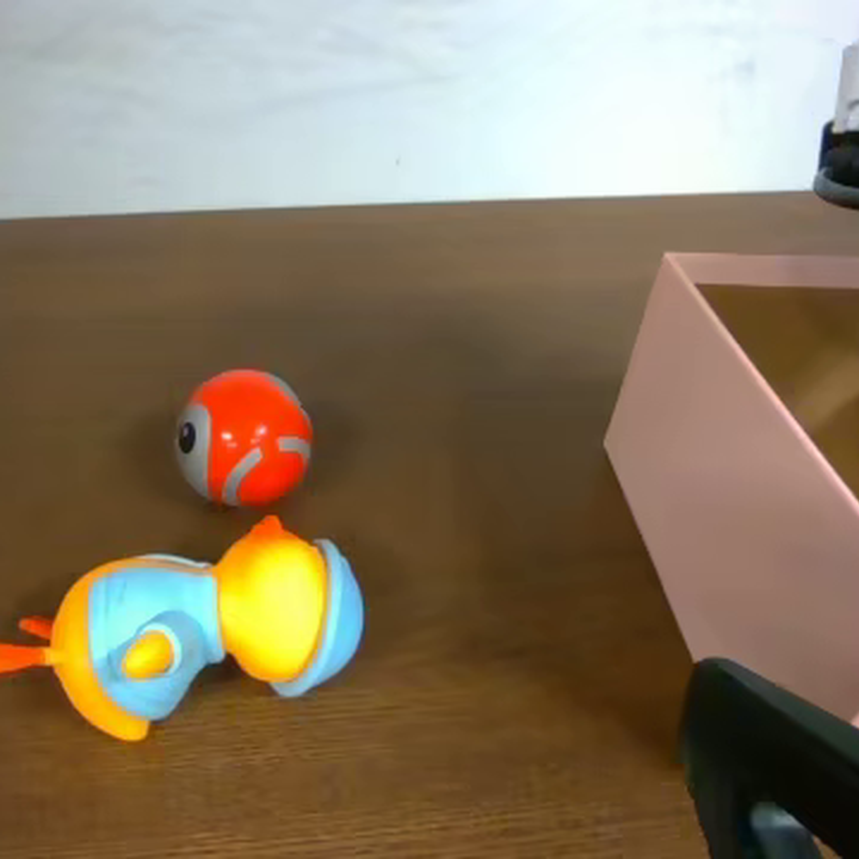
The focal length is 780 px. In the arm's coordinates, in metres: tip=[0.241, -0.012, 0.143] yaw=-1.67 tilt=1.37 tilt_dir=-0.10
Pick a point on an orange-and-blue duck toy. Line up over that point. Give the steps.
Orange-and-blue duck toy: pixel (161, 612)
Going straight down, the gripper lands: below the picture
Offset right in the picture ≈ -0.047 m
Offset up in the picture ≈ 0.099 m
Picture right, in the arm's axes = (cos(yaw), sin(yaw)) = (cos(-1.67), sin(-1.67)) = (-0.099, -0.995)
Picture up, in the arm's axes = (-sin(yaw), cos(yaw)) = (0.995, -0.099)
Move = offset right × picture right + offset up × picture up = -0.047 × (-0.099, -0.995) + 0.099 × (0.995, -0.099) = (0.103, 0.037) m
Target = tip + move = (0.241, -0.012) + (0.103, 0.037) = (0.344, 0.025) m
Length of the move = √(0.103² + 0.037²) = 0.109 m
Already lined up (within 0.02 m)? 0.109 ≥ 0.02, so no
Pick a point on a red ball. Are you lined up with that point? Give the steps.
Red ball: pixel (246, 425)
Going straight down, the gripper lands: below the picture
Offset right in the picture ≈ -0.028 m
Offset up in the picture ≈ 0.193 m
Picture right, in the arm's axes = (cos(yaw), sin(yaw)) = (cos(-1.67), sin(-1.67)) = (-0.099, -0.995)
Picture up, in the arm's axes = (-sin(yaw), cos(yaw)) = (0.995, -0.099)
Move = offset right × picture right + offset up × picture up = -0.028 × (-0.099, -0.995) + 0.193 × (0.995, -0.099) = (0.195, 0.009) m
Target = tip + move = (0.241, -0.012) + (0.195, 0.009) = (0.436, -0.003) m
Length of the move = √(0.195² + 0.009²) = 0.195 m
Lined up (within 0.02 m)? 0.195 ≥ 0.02, so no
